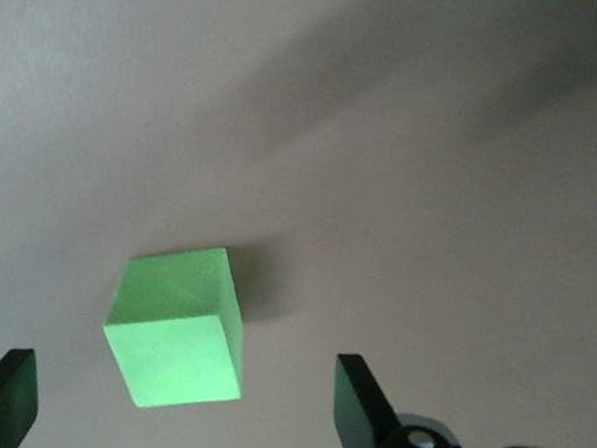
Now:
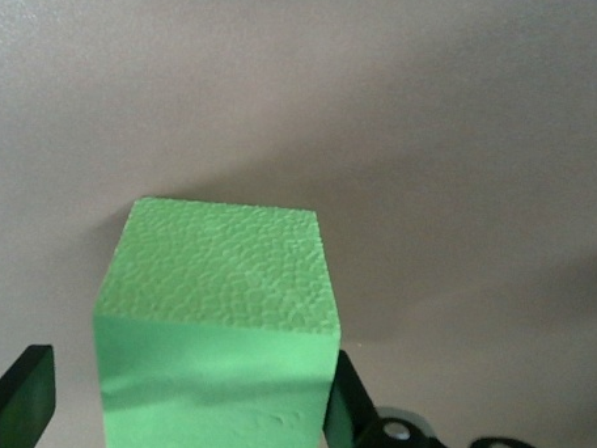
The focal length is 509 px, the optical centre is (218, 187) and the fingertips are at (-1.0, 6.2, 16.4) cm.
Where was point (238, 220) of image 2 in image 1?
[180, 262]
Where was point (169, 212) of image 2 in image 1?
[143, 265]
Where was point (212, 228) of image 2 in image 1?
[165, 270]
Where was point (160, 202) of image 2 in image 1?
[139, 260]
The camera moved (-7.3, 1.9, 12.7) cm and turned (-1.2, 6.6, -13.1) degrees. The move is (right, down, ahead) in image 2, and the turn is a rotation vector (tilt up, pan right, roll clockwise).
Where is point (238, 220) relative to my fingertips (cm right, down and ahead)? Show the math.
Same point in image 1: (180, 262)
Lens distortion: small
Corrected for the turn = (180, 262) rotated by (1.2, -6.6, 13.1) degrees = (106, 235)
Shift in x = 106 - 238 = -132 px
Pixels from centre = 106 - 218 = -112 px
Depth = (focal length * move right - pixels from centre * move ahead) / shift = (509 * (-7.3) - (-112) * 12.7) / (-132) = (-3715.7 - (-1422.4)) / (-132) = -2293.3 / (-132) = 17.4 cm
Right of the camera = (x - centre x) * depth / focal length = (238 - 218) * 17.4 / 509 = 0.7 cm
Down from the camera = (y - centre y) * depth / focal length = (220 - 187) * 17.4 / 509 = 1.1 cm
From the fingertips = (right, down, depth) - fingertips = (0.7, 1.1, 17.4) - (-1.0, 6.2, 16.4) = (1.7, -5.1, 1.0) cm
If I closed now, would that point be between the fingertips? no
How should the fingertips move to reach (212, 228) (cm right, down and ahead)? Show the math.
Same point in image 1: (165, 270)
Lens distortion: small
Corrected for the turn = (165, 270) rotated by (1.2, -6.6, 13.1) degrees = (89, 240)
Shift in x = 89 - 212 = -123 px
Pixels from centre = 89 - 218 = -129 px
Depth = (focal length * move right - pixels from centre * move ahead) / shift = (509 * (-7.3) - (-129) * 12.7) / (-123) = (-3715.7 - (-1638.3)) / (-123) = -2077.4 / (-123) = 16.9 cm
Right of the camera = (x - centre x) * depth / focal length = (212 - 218) * 16.9 / 509 = -0.2 cm
Down from the camera = (y - centre y) * depth / focal length = (228 - 187) * 16.9 / 509 = 1.4 cm
From the fingertips = (right, down, depth) - fingertips = (-0.2, 1.4, 16.9) - (-1.0, 6.2, 16.4) = (0.8, -4.8, 0.5) cm
If I closed now, would that point be between the fingertips? no
